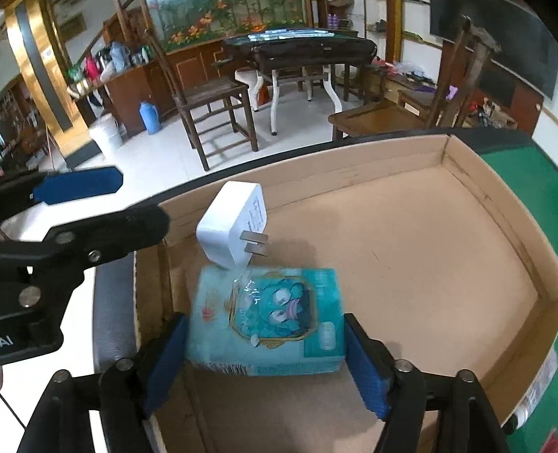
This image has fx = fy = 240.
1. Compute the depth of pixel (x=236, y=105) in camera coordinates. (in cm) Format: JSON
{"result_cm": 134.5}
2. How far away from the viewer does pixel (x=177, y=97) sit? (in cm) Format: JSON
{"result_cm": 116.6}
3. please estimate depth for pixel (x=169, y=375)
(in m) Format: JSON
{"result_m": 0.072}
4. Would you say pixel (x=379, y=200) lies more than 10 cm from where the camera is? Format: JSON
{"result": true}
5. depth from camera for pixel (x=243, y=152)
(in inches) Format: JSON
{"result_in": 63.6}
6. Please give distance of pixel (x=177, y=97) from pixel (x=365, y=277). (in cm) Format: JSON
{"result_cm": 143.8}
